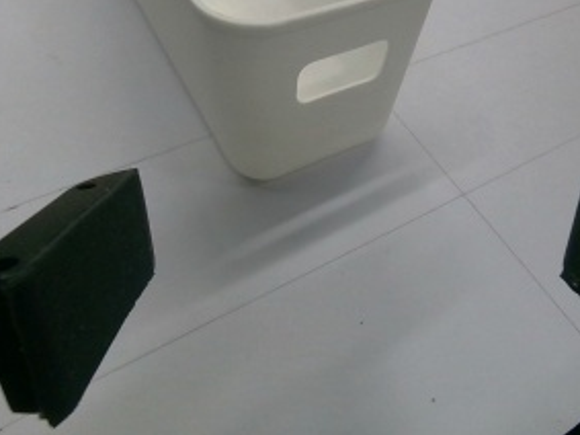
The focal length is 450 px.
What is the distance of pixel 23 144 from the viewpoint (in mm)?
235

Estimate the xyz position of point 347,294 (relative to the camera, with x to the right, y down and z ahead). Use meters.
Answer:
(0.026, 0.034, 0.193)

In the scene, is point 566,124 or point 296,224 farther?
point 566,124

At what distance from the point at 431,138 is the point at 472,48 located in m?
0.087

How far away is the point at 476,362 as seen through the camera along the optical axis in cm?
17.8

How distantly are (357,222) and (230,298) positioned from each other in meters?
0.069

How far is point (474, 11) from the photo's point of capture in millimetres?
301

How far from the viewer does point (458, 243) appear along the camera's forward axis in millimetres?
207

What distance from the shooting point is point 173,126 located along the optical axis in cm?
24.3

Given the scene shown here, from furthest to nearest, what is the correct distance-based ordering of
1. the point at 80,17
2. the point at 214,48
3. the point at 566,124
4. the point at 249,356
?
the point at 80,17 > the point at 566,124 > the point at 249,356 > the point at 214,48

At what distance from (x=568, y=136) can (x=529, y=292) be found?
10.8 centimetres

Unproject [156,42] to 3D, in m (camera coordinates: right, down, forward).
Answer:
(-0.079, -0.105, 0.277)

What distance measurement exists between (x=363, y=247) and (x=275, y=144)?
0.202ft

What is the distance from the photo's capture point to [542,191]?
0.732ft

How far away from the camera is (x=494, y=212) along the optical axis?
216 mm

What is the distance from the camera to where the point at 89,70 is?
263mm

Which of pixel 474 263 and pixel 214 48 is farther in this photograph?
pixel 474 263

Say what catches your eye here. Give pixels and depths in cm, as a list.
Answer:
- white bin [306,134]: 20.1 cm
